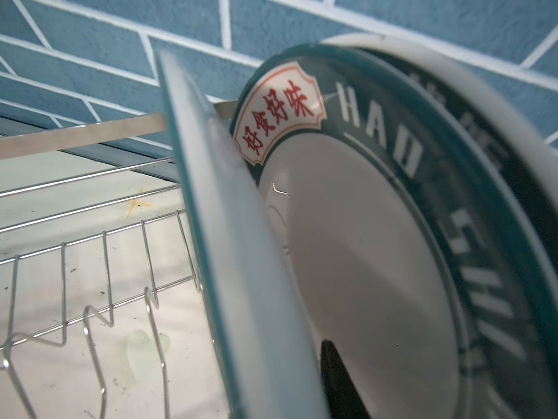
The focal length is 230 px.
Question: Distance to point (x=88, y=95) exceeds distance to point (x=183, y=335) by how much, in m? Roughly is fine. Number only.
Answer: 0.04

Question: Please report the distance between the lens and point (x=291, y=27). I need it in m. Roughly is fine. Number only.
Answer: 0.15

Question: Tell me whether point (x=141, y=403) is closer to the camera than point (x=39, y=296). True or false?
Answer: True.

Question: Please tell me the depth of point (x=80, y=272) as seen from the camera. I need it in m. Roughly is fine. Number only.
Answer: 0.22

